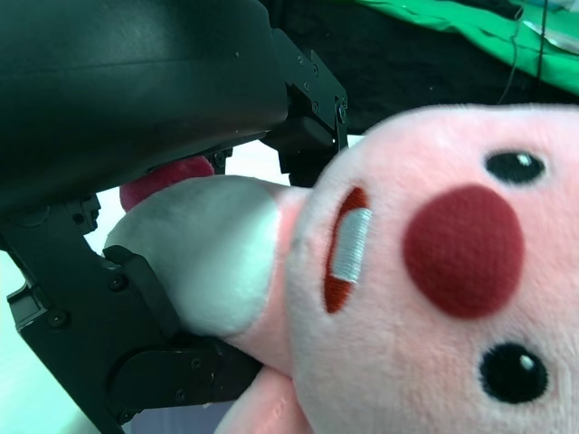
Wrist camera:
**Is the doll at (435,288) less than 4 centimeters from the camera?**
No.

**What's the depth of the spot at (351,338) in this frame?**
The depth is 6.8 centimeters.

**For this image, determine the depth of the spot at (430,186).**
The depth is 6.7 centimeters.

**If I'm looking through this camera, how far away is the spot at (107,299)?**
I'd estimate 7.5 centimeters.

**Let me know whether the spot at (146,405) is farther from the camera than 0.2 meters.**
No.

